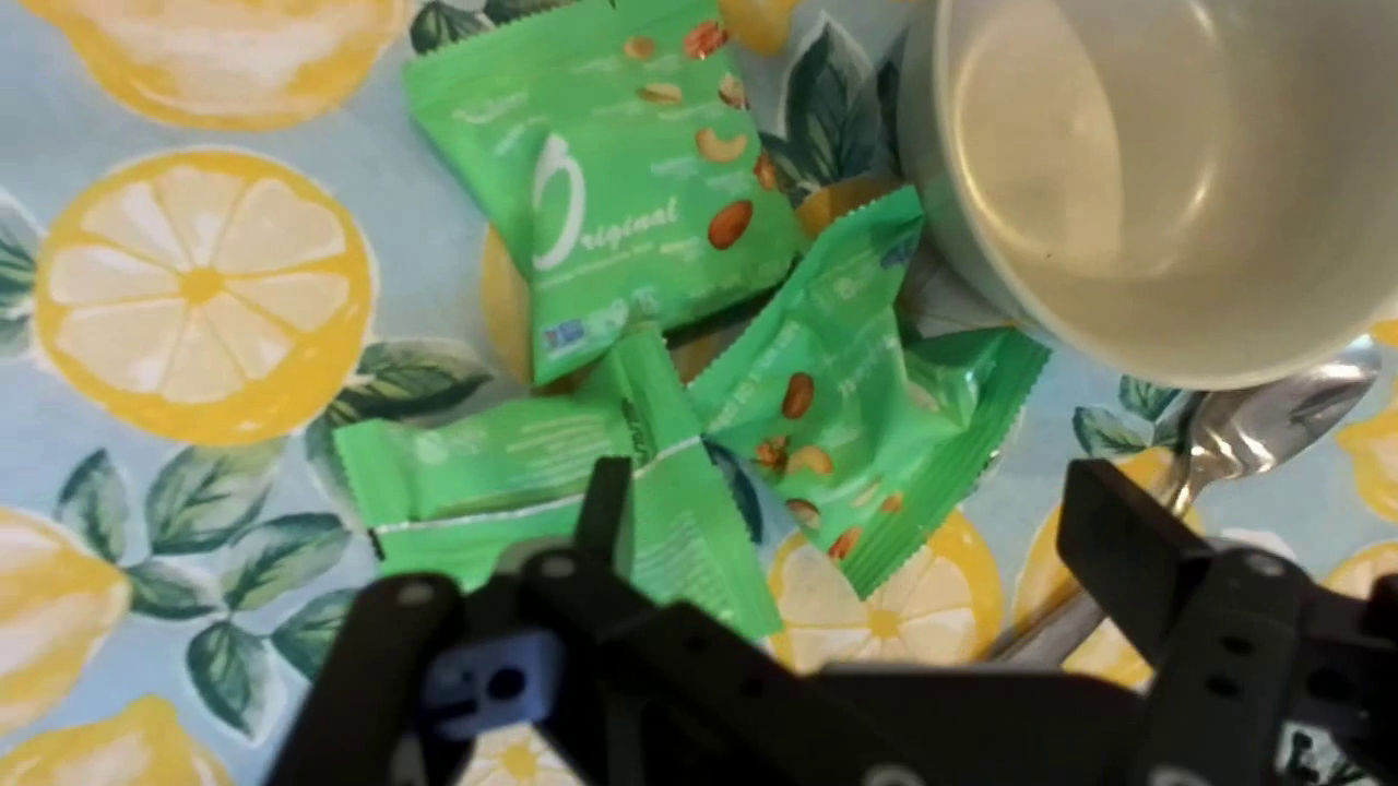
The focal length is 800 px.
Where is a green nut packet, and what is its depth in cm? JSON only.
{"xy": [866, 421], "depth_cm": 20.8}
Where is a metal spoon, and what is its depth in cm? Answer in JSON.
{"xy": [1259, 424], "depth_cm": 25.3}
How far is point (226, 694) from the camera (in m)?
0.218
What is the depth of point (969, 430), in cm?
21.5
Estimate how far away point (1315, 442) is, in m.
0.272
